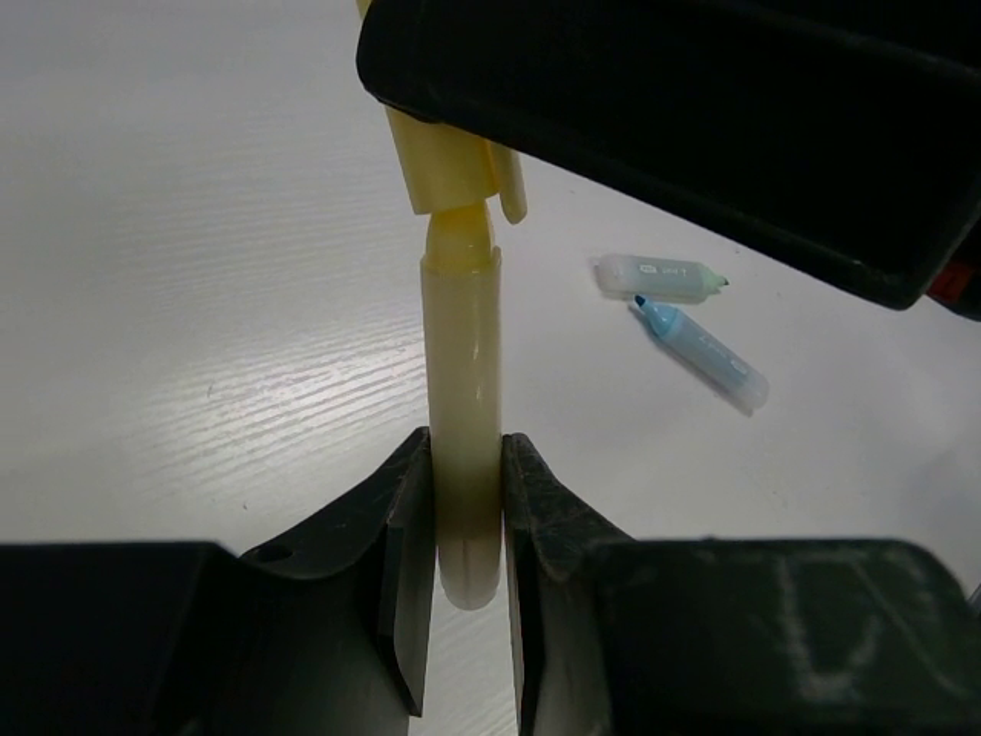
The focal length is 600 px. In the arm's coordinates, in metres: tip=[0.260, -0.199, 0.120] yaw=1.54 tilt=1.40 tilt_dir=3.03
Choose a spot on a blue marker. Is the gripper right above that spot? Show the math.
Blue marker: at (679, 333)
Spot straight below the gripper: (471, 442)
Gap right in the picture ≈ 0.173 m
Gap up in the picture ≈ 0.132 m
Picture right, in the arm's axes = (cos(yaw), sin(yaw)) = (cos(1.54), sin(1.54)) = (0.031, 1.000)
Picture up, in the arm's axes = (-sin(yaw), cos(yaw)) = (-1.000, 0.031)
Move = gap right × picture right + gap up × picture up = 0.173 × (0.031, 1.000) + 0.132 × (-1.000, 0.031) = (-0.127, 0.177) m
Goal = tip + move = (0.260, -0.199) + (-0.127, 0.177) = (0.133, -0.022) m
Length of the move = √((-0.127)² + 0.177²) = 0.218 m
Lined up (within 0.02 m)? 0.218 ≥ 0.02, so no
